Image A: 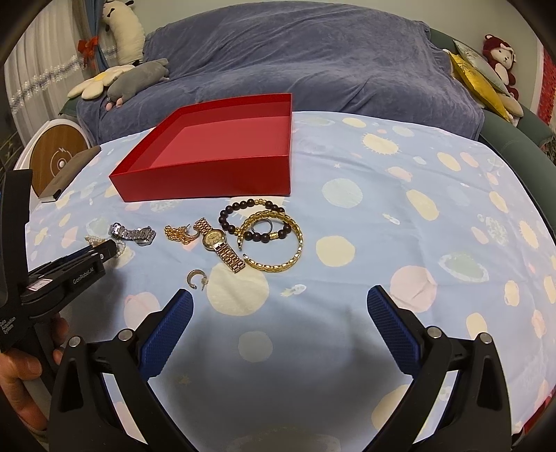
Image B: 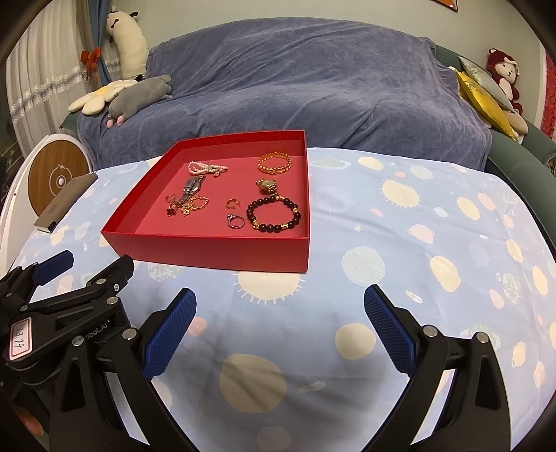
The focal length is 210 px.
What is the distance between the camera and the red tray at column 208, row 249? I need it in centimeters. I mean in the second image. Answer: 18.5
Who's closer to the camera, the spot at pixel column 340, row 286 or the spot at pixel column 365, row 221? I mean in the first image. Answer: spot at pixel column 340, row 286
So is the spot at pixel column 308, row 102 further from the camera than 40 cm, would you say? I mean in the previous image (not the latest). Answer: yes
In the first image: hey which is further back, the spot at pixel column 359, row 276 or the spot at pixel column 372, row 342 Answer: spot at pixel column 359, row 276
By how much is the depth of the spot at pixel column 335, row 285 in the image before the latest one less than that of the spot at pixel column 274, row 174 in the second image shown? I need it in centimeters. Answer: 16.5
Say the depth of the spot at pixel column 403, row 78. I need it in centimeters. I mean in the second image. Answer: 82.1
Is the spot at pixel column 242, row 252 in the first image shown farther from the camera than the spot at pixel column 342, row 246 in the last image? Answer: no
